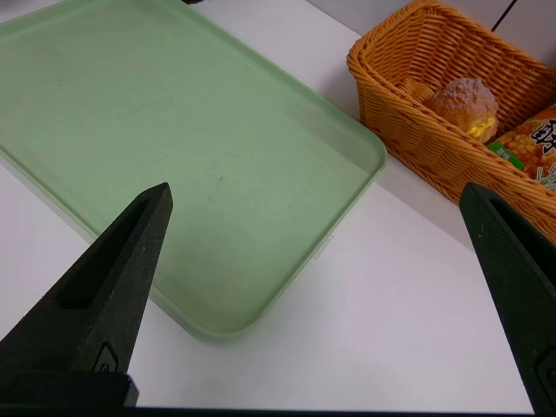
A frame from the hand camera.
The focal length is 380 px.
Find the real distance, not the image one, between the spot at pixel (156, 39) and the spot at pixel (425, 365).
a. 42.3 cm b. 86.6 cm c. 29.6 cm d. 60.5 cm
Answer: a
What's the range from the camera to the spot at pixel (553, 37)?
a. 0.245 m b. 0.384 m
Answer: b
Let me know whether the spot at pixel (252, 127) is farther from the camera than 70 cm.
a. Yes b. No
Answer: b
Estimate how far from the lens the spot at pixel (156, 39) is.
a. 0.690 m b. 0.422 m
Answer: b
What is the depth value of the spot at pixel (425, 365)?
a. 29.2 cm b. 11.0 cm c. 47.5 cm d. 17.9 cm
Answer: a
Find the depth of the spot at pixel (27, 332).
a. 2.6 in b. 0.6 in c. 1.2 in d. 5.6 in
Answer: a
